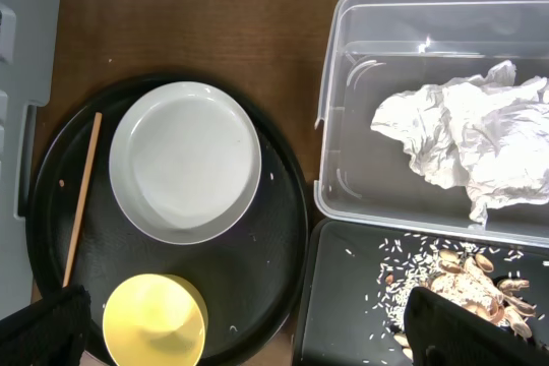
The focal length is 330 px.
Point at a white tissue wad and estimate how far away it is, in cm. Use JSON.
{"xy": [482, 128], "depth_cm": 29.8}
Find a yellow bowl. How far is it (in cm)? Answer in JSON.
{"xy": [157, 309], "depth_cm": 39.4}
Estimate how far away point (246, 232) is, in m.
0.383
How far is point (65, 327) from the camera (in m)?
0.083
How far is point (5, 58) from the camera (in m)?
0.392
